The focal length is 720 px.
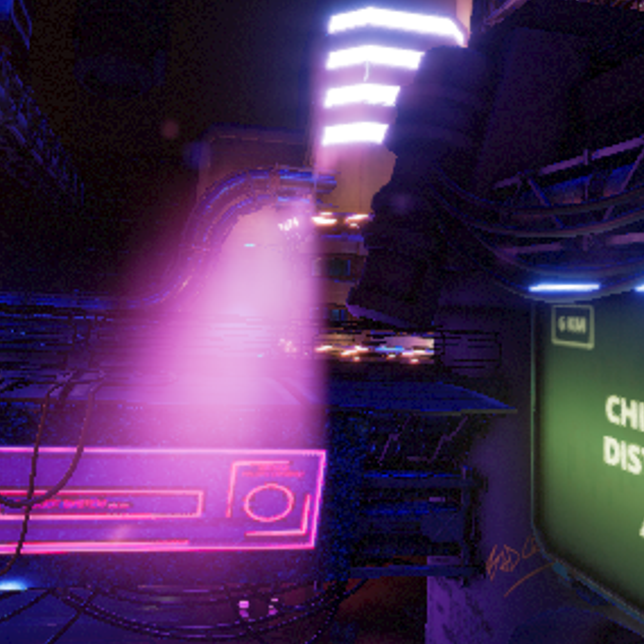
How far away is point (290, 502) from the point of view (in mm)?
18693

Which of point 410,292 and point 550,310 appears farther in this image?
point 410,292

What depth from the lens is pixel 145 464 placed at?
17564 mm

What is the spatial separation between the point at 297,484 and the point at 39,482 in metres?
5.91

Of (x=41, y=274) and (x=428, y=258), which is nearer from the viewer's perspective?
(x=428, y=258)

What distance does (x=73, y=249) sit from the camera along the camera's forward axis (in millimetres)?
60026

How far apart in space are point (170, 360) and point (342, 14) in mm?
32560

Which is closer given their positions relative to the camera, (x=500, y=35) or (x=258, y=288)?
(x=500, y=35)

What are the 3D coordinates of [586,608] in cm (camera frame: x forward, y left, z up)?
(1616, -535, -557)

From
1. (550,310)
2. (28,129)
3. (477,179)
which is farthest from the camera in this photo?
(28,129)

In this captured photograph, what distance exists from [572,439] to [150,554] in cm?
1007

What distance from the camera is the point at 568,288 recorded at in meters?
14.3

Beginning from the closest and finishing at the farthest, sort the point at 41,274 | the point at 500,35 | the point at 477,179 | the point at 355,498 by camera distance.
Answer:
1. the point at 355,498
2. the point at 477,179
3. the point at 500,35
4. the point at 41,274

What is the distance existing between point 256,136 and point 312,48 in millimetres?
7494

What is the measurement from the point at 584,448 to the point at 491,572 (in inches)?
262

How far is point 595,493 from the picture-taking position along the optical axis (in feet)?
48.0

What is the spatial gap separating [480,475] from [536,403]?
15.9 feet

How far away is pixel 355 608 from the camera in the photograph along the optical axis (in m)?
43.6

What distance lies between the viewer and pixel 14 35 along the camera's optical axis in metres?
50.3

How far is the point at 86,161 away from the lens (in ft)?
203

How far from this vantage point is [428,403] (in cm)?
1464

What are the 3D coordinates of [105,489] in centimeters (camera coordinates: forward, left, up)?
(1757, 498, -361)

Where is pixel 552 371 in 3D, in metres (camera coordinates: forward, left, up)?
(16.04, -4.93, -0.90)
